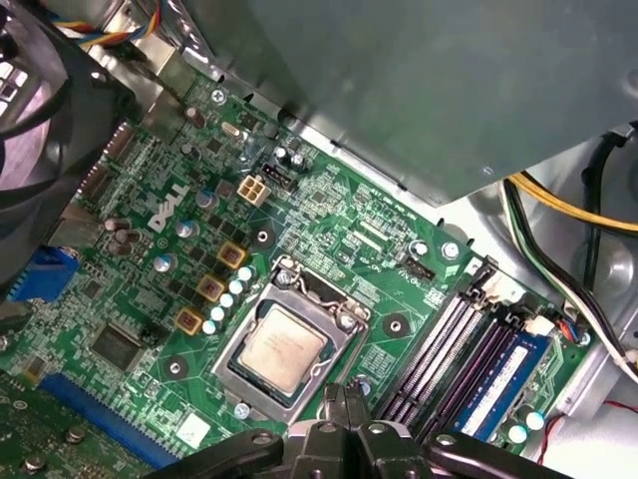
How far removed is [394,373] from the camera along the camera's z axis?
18.5 centimetres

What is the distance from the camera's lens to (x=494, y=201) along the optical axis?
0.637ft

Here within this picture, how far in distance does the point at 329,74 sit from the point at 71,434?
0.569ft

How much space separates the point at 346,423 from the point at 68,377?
0.149 m

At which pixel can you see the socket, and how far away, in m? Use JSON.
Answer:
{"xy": [230, 344], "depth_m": 0.182}

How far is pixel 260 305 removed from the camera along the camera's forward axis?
0.600ft

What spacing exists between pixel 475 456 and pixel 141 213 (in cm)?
17.1

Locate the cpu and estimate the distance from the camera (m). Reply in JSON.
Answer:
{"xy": [284, 346], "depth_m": 0.181}

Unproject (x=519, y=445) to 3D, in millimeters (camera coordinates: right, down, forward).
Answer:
(92, 93, 180)

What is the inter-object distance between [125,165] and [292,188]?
0.274 ft

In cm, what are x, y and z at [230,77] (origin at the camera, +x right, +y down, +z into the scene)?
(-4.5, -8.5, 20.0)

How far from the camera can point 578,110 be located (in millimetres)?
73

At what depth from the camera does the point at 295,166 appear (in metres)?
0.185

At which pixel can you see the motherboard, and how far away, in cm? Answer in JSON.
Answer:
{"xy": [329, 234], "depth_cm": 18.8}

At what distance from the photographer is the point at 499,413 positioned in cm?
15.4

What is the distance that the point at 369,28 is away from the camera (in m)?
0.090

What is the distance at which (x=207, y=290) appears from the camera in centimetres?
18.2
